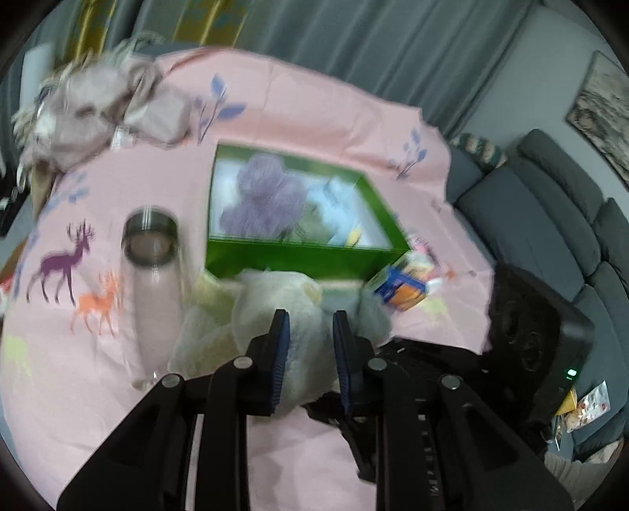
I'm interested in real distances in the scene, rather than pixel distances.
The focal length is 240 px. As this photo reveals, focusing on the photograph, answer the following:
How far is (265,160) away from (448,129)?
146.3cm

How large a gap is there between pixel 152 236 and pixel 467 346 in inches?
18.40

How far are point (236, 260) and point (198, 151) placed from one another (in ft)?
0.94

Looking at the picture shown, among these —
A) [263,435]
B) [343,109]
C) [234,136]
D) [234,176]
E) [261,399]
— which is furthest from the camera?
[343,109]

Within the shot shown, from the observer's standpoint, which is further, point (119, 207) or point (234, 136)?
point (234, 136)

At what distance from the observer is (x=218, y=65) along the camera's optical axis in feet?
1.19

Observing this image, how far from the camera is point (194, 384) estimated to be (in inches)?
2.67

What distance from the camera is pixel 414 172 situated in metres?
0.70

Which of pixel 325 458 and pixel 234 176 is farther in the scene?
pixel 234 176

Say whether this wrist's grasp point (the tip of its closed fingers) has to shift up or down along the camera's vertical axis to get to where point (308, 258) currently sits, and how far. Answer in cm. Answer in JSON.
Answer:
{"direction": "up", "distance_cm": 3.3}

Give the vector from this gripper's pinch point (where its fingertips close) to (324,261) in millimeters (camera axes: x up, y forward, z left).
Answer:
(30, 136, -10)

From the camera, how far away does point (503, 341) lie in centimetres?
9.1

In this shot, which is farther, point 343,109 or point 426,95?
point 426,95

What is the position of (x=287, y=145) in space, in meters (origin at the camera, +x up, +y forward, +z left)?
(0.272, 0.541, 0.067)

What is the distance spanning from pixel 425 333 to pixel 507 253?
70.0 centimetres

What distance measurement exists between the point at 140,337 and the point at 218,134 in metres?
0.46

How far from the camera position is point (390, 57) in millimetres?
770

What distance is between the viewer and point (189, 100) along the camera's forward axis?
37.0cm

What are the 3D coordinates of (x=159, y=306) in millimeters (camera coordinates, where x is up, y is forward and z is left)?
(-48, 196, 152)

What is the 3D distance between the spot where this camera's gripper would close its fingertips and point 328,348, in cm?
2.3

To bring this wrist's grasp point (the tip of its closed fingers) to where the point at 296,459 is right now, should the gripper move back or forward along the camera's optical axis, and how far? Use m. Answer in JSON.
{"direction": "forward", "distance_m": 0.020}

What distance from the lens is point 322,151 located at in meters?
0.59

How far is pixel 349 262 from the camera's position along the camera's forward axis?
0.28 metres

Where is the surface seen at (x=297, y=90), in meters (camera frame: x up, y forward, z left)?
(0.389, 0.464, 0.041)

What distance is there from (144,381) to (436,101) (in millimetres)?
1588

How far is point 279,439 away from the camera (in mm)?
160

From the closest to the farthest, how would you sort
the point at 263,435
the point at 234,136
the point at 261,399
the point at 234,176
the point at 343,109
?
the point at 261,399 < the point at 263,435 < the point at 234,176 < the point at 234,136 < the point at 343,109
